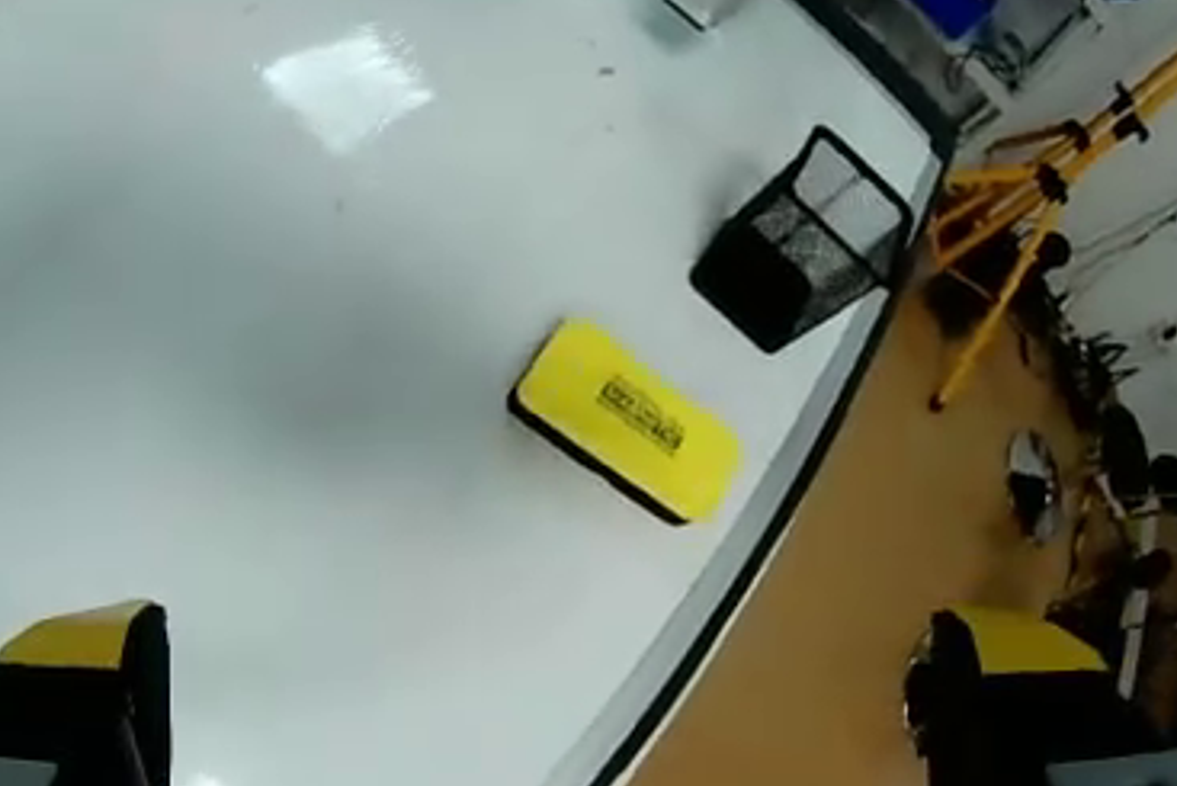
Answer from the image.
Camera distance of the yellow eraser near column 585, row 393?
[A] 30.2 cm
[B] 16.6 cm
[A] 30.2 cm
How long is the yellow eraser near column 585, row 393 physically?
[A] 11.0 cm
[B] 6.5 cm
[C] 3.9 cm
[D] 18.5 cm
[A] 11.0 cm
